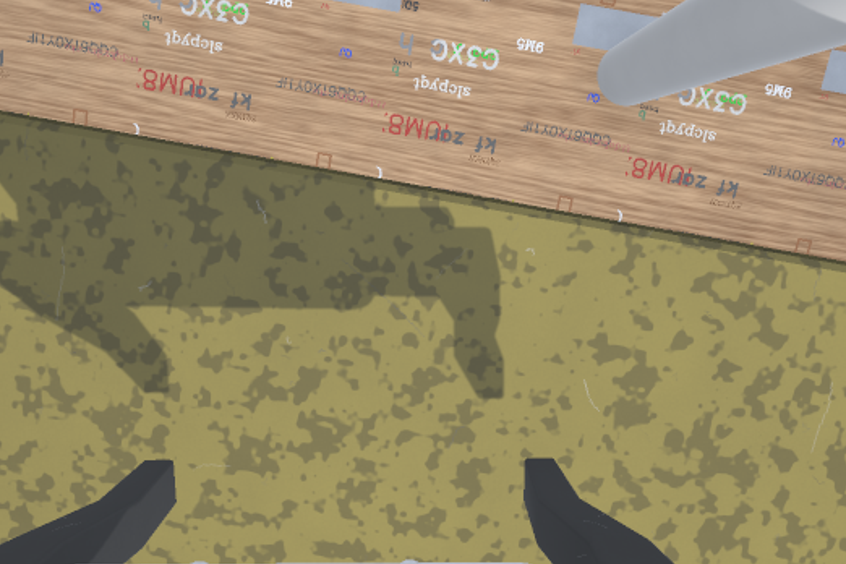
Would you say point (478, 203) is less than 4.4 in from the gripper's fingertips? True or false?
True.
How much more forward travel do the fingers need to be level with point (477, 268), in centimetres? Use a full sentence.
In the gripper's forward direction, the gap from the tips to point (477, 268) measures 3 cm.
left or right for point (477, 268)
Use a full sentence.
To bring the tool in line with point (477, 268), nudge it right.
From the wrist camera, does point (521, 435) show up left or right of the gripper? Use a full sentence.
To grasp point (521, 435), the jaws have to slide right.
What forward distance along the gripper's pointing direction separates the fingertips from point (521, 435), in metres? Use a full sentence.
Depth-wise, along the approach, point (521, 435) lies in front of the fingers by 0.03 m.
